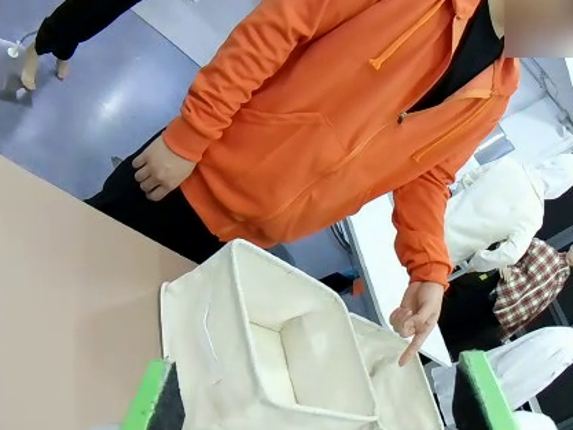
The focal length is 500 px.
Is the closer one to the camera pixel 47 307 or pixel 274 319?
pixel 47 307

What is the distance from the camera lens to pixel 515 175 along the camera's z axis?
212.1cm

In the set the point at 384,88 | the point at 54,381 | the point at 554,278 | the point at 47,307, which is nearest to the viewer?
the point at 54,381

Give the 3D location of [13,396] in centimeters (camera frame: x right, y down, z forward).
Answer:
(-25.4, 16.4, 38.9)

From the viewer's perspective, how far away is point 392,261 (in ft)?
5.628

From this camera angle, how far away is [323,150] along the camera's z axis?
726 millimetres

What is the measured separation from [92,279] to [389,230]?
1.527 meters

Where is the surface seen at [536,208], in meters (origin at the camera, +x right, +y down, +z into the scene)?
(1.155, -0.038, 2.105)

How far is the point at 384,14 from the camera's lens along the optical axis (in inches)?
25.03

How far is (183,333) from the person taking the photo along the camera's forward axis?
59.0 centimetres

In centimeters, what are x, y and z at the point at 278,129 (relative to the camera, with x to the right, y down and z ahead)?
(-1.3, -12.5, 72.5)

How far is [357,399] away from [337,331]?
116 mm

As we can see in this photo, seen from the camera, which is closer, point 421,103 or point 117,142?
point 421,103

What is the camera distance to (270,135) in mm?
733

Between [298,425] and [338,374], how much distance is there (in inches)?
7.28

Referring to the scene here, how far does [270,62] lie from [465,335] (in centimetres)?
307.3

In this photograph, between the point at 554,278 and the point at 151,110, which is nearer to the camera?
the point at 151,110

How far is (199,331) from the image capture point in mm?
573

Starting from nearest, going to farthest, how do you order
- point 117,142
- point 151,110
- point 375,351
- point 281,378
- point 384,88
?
point 384,88, point 281,378, point 375,351, point 117,142, point 151,110

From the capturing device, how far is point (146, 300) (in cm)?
61.9

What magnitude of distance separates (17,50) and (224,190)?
1489mm

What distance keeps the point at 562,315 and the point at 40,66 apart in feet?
14.548

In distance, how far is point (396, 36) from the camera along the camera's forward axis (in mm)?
642
